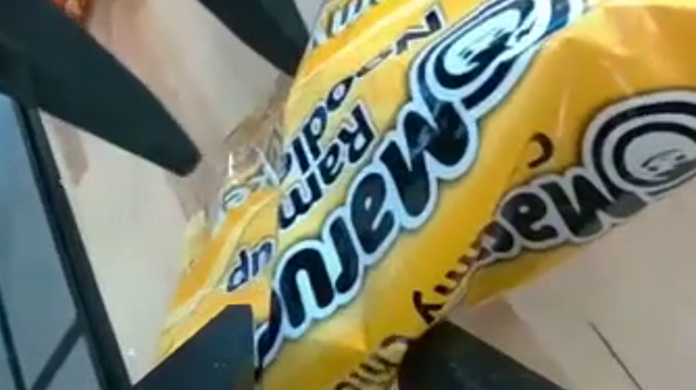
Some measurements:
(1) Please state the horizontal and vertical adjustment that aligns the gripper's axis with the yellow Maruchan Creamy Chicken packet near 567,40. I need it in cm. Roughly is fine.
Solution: right 2, up 5
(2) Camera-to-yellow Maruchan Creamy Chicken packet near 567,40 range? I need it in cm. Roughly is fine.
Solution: 7
